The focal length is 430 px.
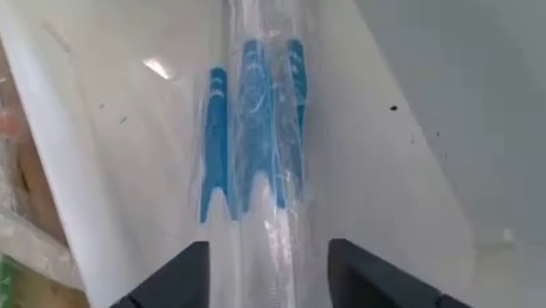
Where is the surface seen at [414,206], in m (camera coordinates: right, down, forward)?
(0.055, 0.021, 0.174)

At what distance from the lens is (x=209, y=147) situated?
15.1cm

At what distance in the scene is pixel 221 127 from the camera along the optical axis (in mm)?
150

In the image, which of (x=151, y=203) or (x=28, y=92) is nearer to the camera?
(x=28, y=92)

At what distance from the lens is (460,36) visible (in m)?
0.148

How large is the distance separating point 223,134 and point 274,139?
2.0 cm

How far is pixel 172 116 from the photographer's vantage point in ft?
0.579

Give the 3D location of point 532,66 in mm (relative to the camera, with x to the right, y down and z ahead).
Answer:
(71, -24, 127)

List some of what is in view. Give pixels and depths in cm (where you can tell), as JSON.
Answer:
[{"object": "white bin", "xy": [466, 140]}, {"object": "blue toothbrush", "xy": [253, 140], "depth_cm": 14.1}]

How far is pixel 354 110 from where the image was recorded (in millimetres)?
182

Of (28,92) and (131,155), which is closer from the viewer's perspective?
(28,92)

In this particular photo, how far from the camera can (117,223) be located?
0.532ft

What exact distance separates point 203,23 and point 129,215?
86mm

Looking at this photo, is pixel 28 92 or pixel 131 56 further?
pixel 131 56

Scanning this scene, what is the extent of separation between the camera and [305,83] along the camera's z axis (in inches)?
6.85

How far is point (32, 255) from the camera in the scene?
152 mm

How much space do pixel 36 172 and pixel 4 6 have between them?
70 mm

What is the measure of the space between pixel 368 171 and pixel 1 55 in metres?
0.163
